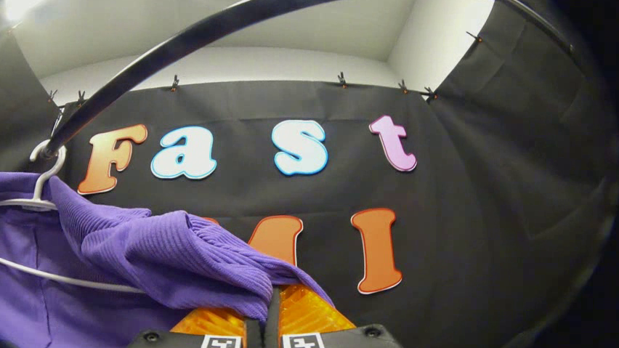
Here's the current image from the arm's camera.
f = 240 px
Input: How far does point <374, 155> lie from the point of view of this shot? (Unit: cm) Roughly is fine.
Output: 91 cm
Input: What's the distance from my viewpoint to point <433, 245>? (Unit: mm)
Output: 758 mm
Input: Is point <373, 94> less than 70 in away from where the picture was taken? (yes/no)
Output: yes
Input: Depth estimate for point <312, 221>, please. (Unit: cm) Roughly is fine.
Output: 71 cm
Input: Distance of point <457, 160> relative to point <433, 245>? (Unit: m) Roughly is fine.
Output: 0.54 m
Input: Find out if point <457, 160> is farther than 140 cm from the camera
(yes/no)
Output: no
